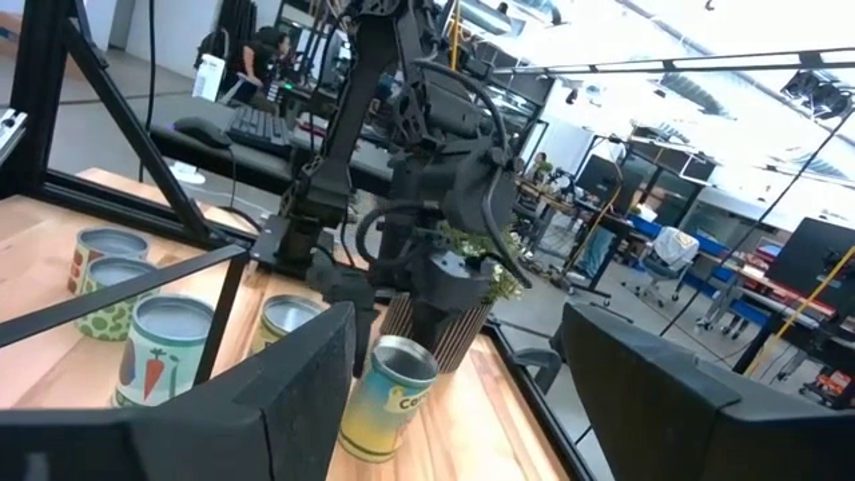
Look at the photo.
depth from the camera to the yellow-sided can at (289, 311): 15 in
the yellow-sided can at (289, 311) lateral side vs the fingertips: left
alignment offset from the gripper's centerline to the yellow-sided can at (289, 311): 5 in left / 6 in down
